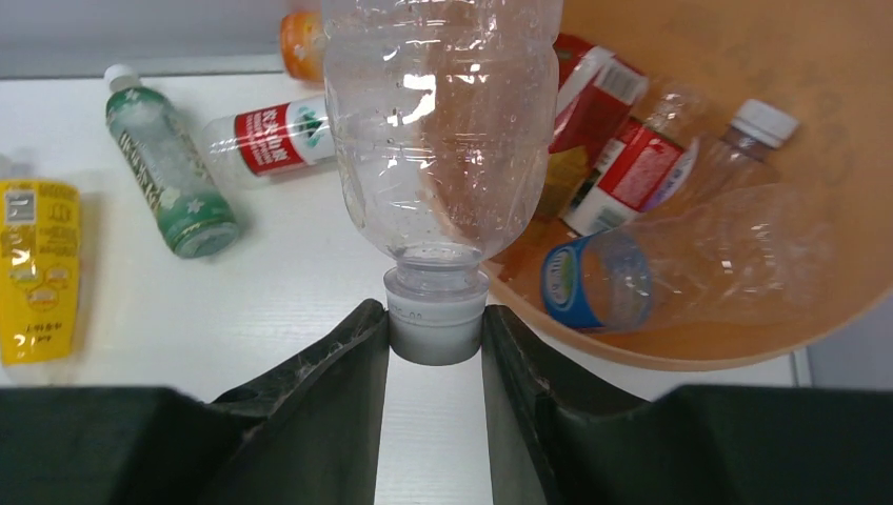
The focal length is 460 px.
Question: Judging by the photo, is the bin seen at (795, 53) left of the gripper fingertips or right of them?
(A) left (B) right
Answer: B

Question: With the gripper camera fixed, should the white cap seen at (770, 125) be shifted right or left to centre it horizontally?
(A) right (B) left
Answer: B

